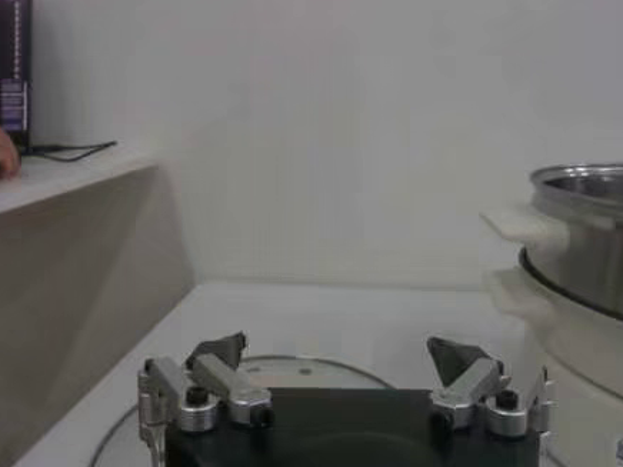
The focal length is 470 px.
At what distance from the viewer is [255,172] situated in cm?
73.1

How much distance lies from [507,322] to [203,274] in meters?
0.477

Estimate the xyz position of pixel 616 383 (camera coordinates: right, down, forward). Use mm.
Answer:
(196, 96, 296)

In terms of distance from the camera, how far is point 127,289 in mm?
826

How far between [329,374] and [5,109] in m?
0.619

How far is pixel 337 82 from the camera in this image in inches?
26.57

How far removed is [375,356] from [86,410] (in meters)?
0.310

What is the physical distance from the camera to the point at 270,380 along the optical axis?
1.656 ft

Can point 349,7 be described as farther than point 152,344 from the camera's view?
Yes

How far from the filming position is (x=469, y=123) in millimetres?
657

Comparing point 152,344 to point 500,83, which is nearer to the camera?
point 152,344

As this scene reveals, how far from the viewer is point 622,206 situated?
0.899ft

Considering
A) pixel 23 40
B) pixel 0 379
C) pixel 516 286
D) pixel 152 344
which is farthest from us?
pixel 0 379

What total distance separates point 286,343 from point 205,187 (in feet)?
0.998

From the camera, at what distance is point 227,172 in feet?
2.426

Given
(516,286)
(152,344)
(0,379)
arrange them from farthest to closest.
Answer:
(0,379) > (152,344) > (516,286)

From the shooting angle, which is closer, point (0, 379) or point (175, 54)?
point (175, 54)

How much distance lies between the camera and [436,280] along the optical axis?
0.720 meters

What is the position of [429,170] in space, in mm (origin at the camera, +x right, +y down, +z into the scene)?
(173, -92, 683)

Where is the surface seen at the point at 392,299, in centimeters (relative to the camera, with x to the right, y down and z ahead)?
(11.8, 9.6, 68.6)

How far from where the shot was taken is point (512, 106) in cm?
64.0

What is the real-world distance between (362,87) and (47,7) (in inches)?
19.65

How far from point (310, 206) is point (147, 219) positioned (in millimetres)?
276
